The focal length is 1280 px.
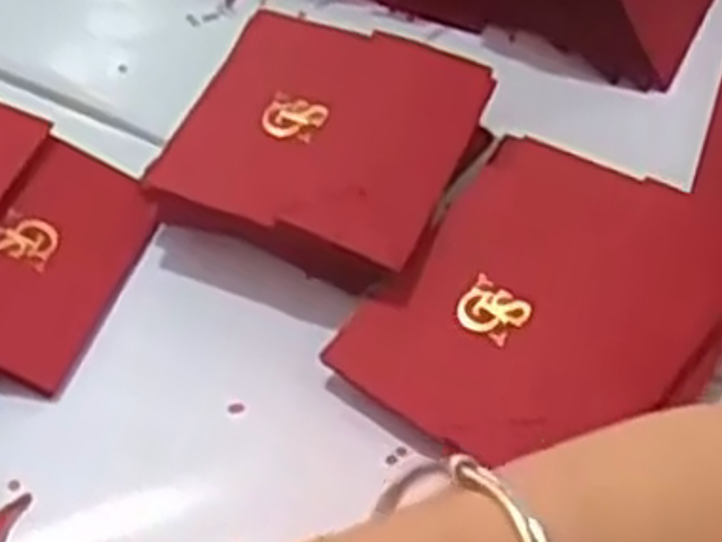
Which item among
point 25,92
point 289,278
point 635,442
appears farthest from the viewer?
point 25,92

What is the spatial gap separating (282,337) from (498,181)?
0.461 ft

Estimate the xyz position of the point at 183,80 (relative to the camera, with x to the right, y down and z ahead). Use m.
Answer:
(-0.106, -0.113, 0.760)

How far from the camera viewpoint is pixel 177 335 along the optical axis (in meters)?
0.632

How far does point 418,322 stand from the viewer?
24.06 inches

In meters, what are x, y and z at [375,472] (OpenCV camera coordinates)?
(0.007, 0.093, 0.592)

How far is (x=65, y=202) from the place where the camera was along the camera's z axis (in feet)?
2.171

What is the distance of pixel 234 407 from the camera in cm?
60.5

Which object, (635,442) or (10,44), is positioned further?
(10,44)

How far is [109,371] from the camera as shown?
0.615m

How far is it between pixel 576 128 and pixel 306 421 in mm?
293

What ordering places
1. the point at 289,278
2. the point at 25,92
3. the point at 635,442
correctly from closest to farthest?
the point at 635,442 < the point at 289,278 < the point at 25,92

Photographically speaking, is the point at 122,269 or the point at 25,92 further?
the point at 25,92

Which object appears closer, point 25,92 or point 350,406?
point 350,406

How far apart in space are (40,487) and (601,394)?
0.852ft

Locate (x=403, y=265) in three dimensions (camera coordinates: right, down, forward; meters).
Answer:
(0.021, -0.003, 0.611)

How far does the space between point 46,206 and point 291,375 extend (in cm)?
15.6

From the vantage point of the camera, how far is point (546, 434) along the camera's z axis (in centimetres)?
57.1

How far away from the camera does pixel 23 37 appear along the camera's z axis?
782 mm

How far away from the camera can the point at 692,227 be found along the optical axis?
2.200 ft

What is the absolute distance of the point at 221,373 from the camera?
620mm

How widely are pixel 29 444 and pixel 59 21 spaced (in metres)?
0.307

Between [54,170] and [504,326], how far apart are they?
25.0 cm
